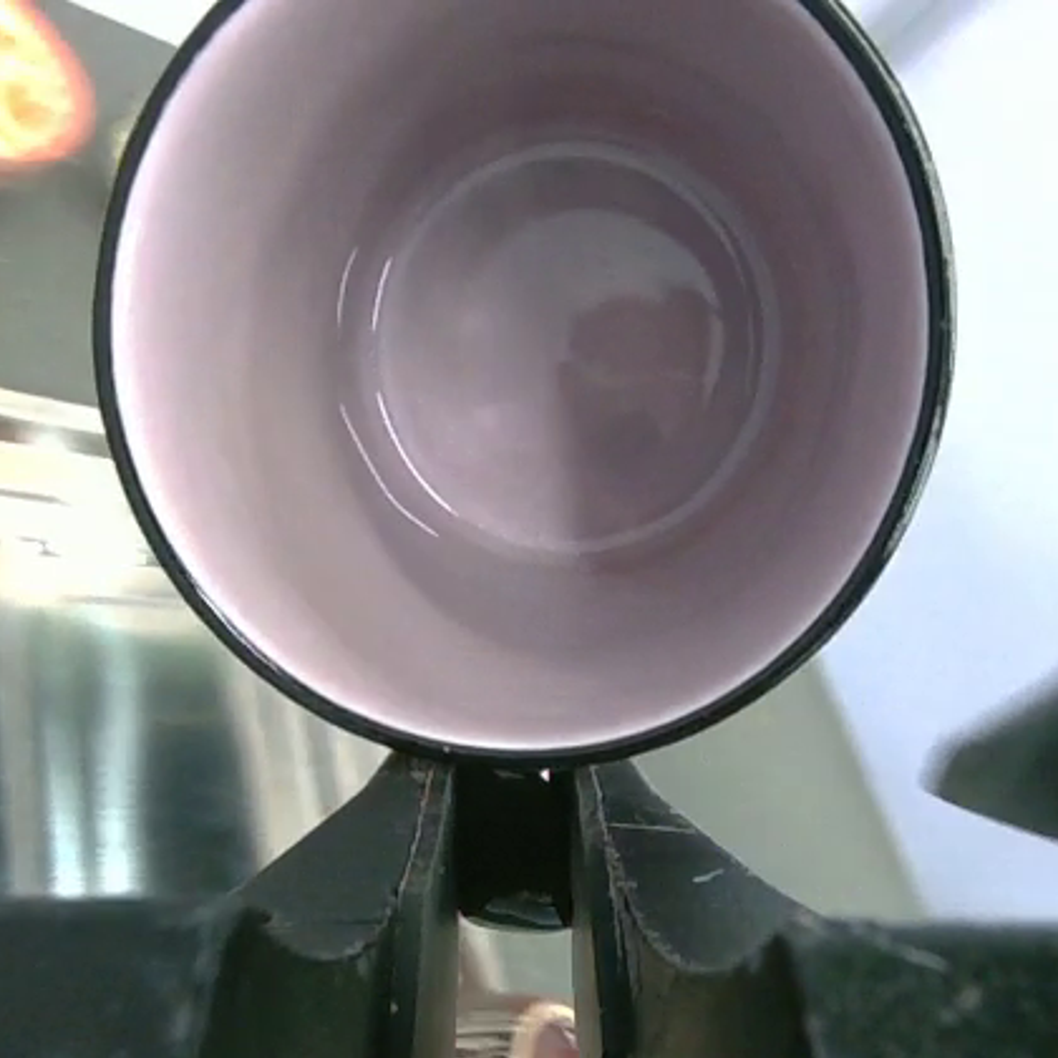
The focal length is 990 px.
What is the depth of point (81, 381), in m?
0.437
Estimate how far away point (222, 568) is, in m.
0.107
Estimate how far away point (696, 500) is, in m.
0.133
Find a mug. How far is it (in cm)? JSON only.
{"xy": [525, 321], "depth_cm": 13.2}
